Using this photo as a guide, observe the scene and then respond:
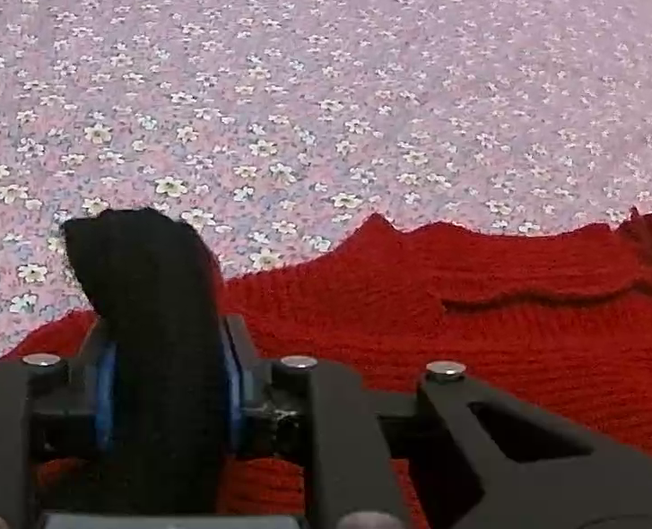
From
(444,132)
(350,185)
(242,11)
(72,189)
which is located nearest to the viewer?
(72,189)

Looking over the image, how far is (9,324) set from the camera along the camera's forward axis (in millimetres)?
192

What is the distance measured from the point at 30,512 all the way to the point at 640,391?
21.1cm

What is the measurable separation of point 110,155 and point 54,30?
0.115m

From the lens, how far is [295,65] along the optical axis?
0.347 m

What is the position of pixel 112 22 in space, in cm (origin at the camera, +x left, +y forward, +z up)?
(11.6, 34.0, 13.4)

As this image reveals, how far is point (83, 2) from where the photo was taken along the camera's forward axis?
351 mm

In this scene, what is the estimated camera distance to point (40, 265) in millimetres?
212

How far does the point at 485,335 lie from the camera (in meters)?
0.228

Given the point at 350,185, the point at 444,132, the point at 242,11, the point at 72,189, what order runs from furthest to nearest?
the point at 242,11 → the point at 444,132 → the point at 350,185 → the point at 72,189

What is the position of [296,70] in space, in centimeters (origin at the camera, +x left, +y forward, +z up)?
(1.4, 34.5, 10.2)

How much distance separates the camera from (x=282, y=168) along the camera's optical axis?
28.4 centimetres

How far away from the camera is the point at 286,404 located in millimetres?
107

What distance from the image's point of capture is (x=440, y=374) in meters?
0.107

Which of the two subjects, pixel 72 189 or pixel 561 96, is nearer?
pixel 72 189

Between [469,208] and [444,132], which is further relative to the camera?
[444,132]

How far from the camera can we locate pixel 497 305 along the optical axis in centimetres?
24.2

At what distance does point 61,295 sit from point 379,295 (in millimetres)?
104

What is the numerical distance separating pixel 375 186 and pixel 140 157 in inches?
3.95

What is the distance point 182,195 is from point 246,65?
0.369ft

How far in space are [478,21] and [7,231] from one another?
35.2 centimetres

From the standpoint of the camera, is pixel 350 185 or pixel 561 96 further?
pixel 561 96

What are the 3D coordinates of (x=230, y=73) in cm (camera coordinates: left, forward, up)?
(4.7, 33.0, 9.8)
